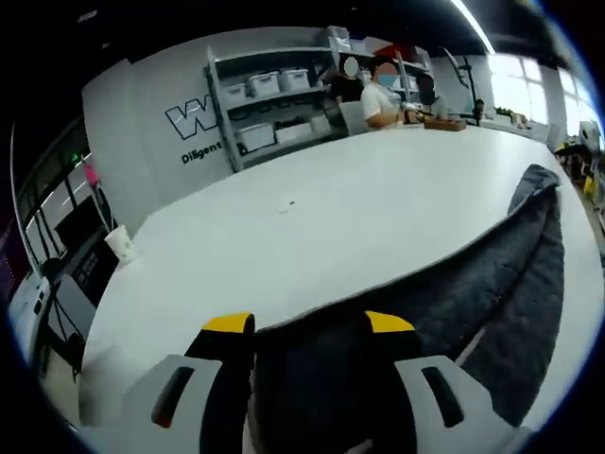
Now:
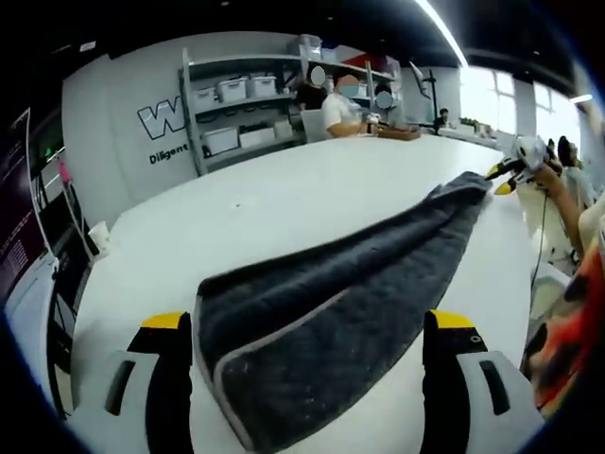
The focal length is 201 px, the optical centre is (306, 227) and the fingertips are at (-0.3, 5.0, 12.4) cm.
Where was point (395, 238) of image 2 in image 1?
[517, 249]
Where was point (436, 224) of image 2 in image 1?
[540, 228]
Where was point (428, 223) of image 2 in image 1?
[537, 227]
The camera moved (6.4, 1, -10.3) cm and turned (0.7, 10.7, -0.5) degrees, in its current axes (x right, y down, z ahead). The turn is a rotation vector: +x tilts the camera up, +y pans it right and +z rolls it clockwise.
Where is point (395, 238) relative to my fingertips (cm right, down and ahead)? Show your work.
Match in image 1: (517, 249)
Lens distortion: too large to triangulate
Estimated depth ≈ 24.9 cm
Right of the camera ≈ 11.8 cm
Down from the camera ≈ 1.5 cm
From the fingertips = (right, down, depth) − fingertips = (11.8, 1.5, 24.9) − (-0.3, 5.0, 12.4) = (12.1, -3.5, 12.5) cm
Between the fingers? no
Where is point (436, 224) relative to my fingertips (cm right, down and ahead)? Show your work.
Match in image 1: (540, 228)
Lens distortion: too large to triangulate
Estimated depth ≈ 27.0 cm
Right of the camera ≈ 20.5 cm
Down from the camera ≈ -0.4 cm
From the fingertips = (right, down, depth) − fingertips = (20.5, -0.4, 27.0) − (-0.3, 5.0, 12.4) = (20.8, -5.4, 14.6) cm
Between the fingers? no
